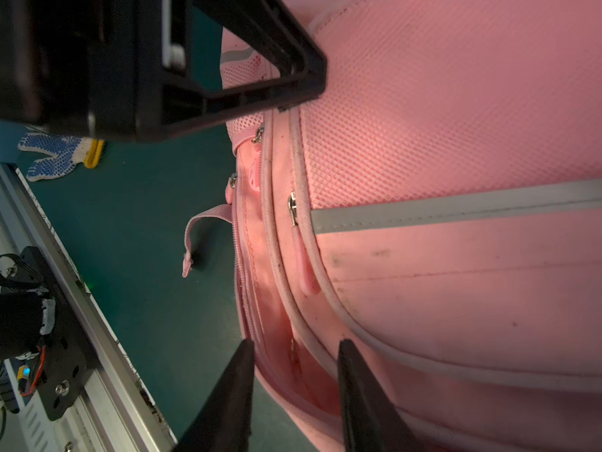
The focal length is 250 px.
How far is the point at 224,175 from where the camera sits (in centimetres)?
24.8

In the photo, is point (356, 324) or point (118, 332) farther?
point (118, 332)

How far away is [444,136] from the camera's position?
10.3cm

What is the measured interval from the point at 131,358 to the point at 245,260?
19.5cm

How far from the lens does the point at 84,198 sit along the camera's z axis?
12.27 inches

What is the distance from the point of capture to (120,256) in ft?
0.892

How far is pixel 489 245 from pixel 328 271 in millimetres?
61

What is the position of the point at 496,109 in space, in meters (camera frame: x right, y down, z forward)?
(0.075, -0.042, 0.100)

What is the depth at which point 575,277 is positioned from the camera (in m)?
0.093

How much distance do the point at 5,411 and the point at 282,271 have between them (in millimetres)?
369

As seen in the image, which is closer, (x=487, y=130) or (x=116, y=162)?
(x=487, y=130)

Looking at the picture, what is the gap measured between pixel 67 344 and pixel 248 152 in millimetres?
295

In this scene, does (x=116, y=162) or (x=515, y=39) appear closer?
(x=515, y=39)

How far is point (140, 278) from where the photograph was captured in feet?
0.842

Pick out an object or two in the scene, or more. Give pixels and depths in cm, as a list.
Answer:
- gaping side zipper (248, 274): 14.1 cm
- metal slider (292, 203): 11.6 cm
- dotted work glove (58, 157): 33.6 cm

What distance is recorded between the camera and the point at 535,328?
0.101 metres

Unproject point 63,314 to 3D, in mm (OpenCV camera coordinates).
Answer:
(-262, 91, 267)

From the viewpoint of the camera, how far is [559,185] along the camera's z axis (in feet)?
0.294
